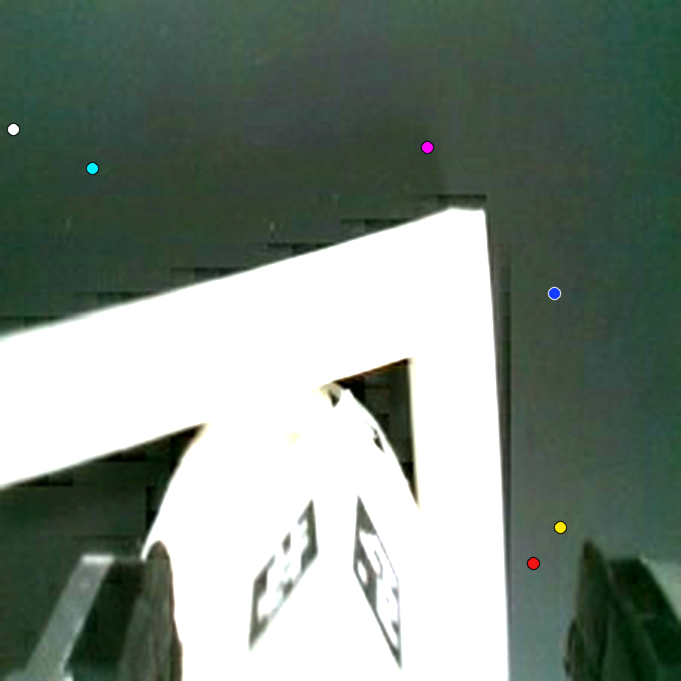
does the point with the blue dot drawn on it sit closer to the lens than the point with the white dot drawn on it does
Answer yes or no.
no
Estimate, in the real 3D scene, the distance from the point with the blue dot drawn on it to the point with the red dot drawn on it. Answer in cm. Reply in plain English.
6.3 centimeters or so.
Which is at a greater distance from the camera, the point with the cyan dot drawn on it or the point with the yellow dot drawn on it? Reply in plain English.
Probably the point with the yellow dot drawn on it.
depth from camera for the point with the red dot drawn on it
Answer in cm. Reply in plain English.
Roughly 19.7 centimeters from the viewpoint.
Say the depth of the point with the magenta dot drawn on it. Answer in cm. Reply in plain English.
Somewhere near 17.4 centimeters.
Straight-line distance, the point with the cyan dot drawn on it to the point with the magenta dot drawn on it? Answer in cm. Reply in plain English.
Straight line: 11.4 centimeters.
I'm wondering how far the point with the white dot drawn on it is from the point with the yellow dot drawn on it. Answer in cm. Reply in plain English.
Estimated: 21.5 centimeters.
